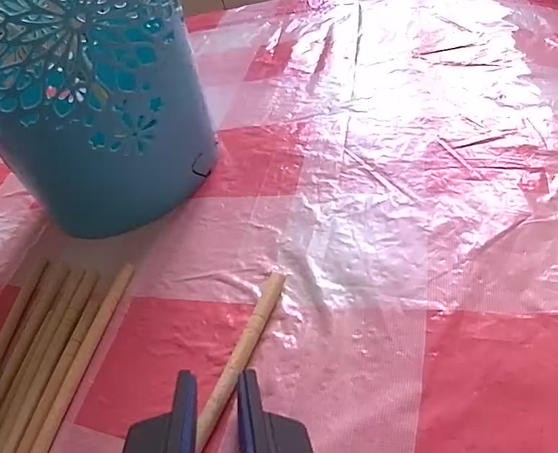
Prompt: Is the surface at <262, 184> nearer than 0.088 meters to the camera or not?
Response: No

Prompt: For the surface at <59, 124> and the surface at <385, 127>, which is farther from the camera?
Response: The surface at <385, 127>

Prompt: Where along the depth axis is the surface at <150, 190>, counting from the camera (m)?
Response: 0.187 meters

